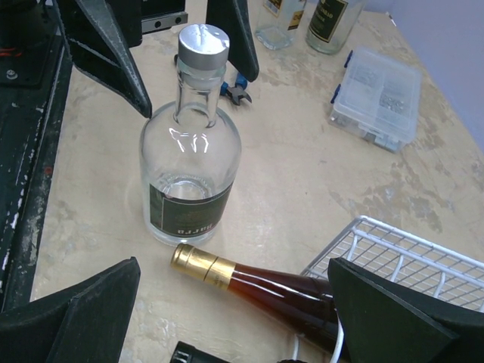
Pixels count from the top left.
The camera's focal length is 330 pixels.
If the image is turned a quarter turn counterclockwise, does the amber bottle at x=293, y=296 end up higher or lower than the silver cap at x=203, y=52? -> higher
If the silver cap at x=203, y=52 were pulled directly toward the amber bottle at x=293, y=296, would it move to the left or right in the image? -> right
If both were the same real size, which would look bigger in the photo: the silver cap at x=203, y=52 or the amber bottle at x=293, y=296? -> the silver cap
